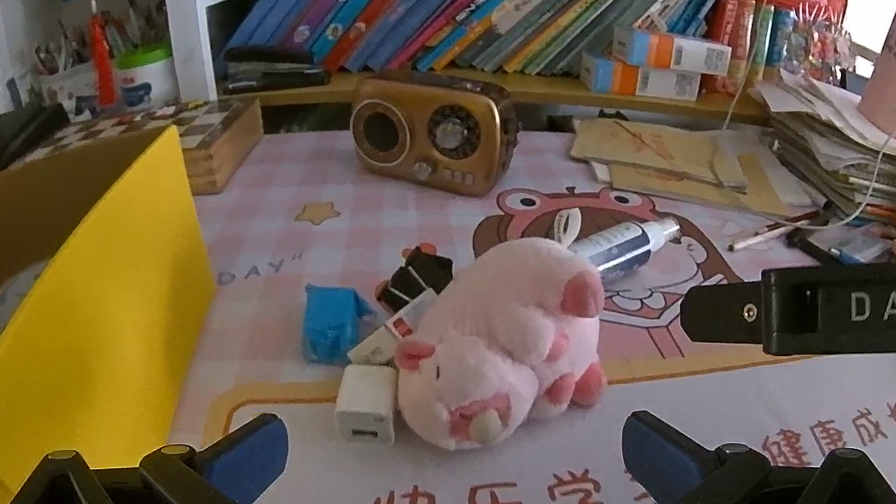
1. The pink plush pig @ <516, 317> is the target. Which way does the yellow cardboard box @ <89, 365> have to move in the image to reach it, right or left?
Right
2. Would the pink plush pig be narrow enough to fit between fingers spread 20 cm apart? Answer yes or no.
Yes
